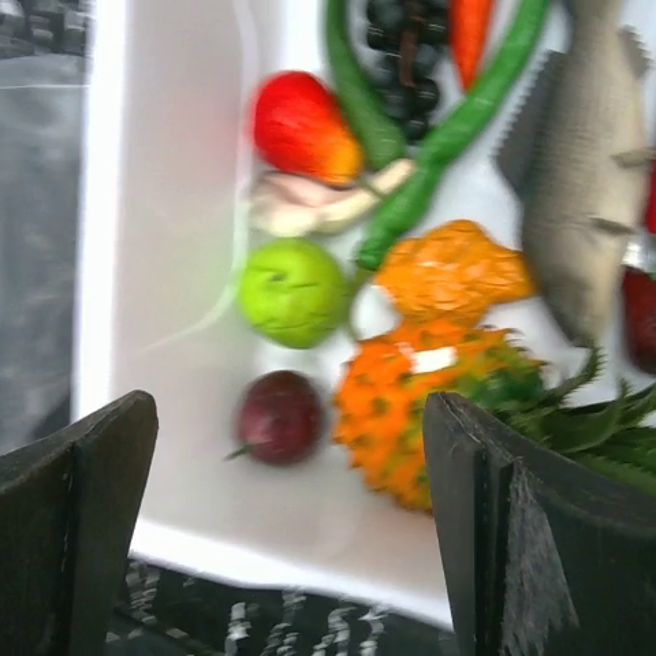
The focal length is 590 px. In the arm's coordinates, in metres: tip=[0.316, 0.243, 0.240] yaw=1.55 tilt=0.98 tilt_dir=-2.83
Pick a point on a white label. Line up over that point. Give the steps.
White label: pixel (429, 361)
Spot straight below the gripper: (466, 369)
Offset right in the image: about 0.002 m
Offset up in the image: about 0.008 m
Image right, in the arm's axes = (cos(yaw), sin(yaw)) = (cos(1.55), sin(1.55)) = (0.021, 1.000)
Image up, in the arm's axes = (-sin(yaw), cos(yaw)) = (-1.000, 0.021)
Move = offset right * image right + offset up * image up = 0.002 * (0.021, 1.000) + 0.008 * (-1.000, 0.021) = (-0.008, 0.002) m
Target = tip + move = (0.316, 0.243) + (-0.008, 0.002) = (0.308, 0.245) m
Distance to move = sqrt((-0.008)^2 + 0.002^2) = 0.008 m
Lined up to begin with (within 0.02 m)? 0.008 < 0.02, so yes
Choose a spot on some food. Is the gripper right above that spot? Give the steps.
Food: pixel (293, 286)
Spot straight below the gripper: (466, 369)
Offset right in the image: about -0.083 m
Offset up in the image: about 0.048 m
Image right, in the arm's axes = (cos(yaw), sin(yaw)) = (cos(1.55), sin(1.55)) = (0.021, 1.000)
Image up, in the arm's axes = (-sin(yaw), cos(yaw)) = (-1.000, 0.021)
Move = offset right * image right + offset up * image up = -0.083 * (0.021, 1.000) + 0.048 * (-1.000, 0.021) = (-0.050, -0.082) m
Target = tip + move = (0.316, 0.243) + (-0.050, -0.082) = (0.266, 0.161) m
Distance to move = sqrt((-0.050)^2 + (-0.082)^2) = 0.096 m
Lined up (within 0.02 m)? 0.096 >= 0.02, so no
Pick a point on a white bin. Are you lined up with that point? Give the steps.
White bin: pixel (245, 522)
Spot straight below the gripper: (466, 369)
Offset right in the image: about -0.082 m
Offset up in the image: about -0.069 m
Image right, in the arm's axes = (cos(yaw), sin(yaw)) = (cos(1.55), sin(1.55)) = (0.021, 1.000)
Image up, in the arm's axes = (-sin(yaw), cos(yaw)) = (-1.000, 0.021)
Move = offset right * image right + offset up * image up = -0.082 * (0.021, 1.000) + (-0.069) * (-1.000, 0.021) = (0.067, -0.083) m
Target = tip + move = (0.316, 0.243) + (0.067, -0.083) = (0.383, 0.160) m
Distance to move = sqrt(0.067^2 + (-0.083)^2) = 0.107 m
Lined up (within 0.02 m)? 0.107 >= 0.02, so no
